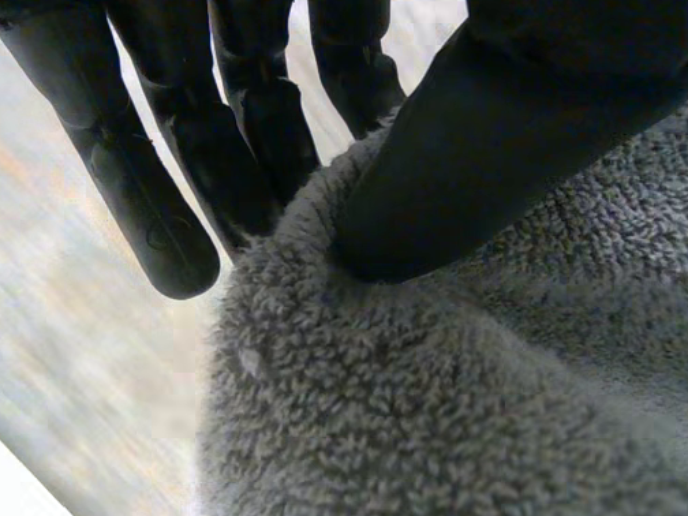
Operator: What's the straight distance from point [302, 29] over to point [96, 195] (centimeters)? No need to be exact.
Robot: Somewhere around 34 cm.
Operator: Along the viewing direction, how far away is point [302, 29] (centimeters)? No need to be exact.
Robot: Depth: 71 cm.
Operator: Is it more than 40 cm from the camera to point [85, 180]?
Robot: Yes.
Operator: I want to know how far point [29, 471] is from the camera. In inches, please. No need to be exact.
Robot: Roughly 25 in from the viewpoint.
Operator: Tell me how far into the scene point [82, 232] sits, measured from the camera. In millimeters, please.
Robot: Depth: 643 mm.
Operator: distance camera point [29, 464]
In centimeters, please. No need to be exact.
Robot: Its depth is about 63 cm.
